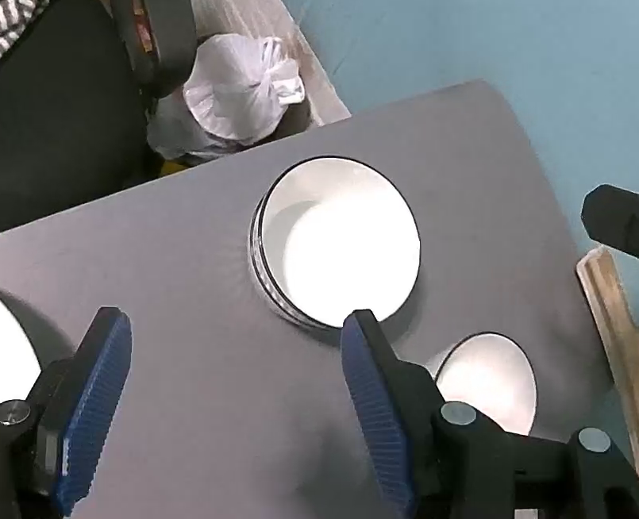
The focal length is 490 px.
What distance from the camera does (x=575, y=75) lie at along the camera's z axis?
0.407 meters

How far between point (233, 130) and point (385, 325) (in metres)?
0.516

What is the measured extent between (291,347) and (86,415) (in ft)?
0.834

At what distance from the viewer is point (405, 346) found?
1.192 ft

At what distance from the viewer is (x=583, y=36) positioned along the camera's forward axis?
378 millimetres

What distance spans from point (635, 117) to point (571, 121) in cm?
7.7

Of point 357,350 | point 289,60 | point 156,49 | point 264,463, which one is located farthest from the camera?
point 289,60

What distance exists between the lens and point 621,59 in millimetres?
355

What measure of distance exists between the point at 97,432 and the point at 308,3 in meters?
0.744

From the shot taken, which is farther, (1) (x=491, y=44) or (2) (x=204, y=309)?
(1) (x=491, y=44)

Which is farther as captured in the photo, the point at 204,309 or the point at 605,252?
the point at 605,252

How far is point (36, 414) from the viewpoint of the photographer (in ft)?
0.231

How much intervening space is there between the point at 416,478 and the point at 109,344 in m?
0.065

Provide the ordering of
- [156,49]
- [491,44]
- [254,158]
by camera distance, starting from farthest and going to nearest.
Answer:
[491,44] → [156,49] → [254,158]

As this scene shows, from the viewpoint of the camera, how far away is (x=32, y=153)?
0.485 meters

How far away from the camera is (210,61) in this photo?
72.8cm

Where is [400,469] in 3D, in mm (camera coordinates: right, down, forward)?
(15, 36, 77)

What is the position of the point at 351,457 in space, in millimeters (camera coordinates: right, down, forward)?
(27, 141, 327)

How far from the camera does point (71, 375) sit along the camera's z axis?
81 millimetres

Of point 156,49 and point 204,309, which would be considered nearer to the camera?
point 204,309

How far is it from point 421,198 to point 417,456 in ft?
1.119

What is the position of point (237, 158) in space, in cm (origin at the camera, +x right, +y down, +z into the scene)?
(-5.9, -7.4, 34.5)

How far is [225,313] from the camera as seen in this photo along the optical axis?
316 mm
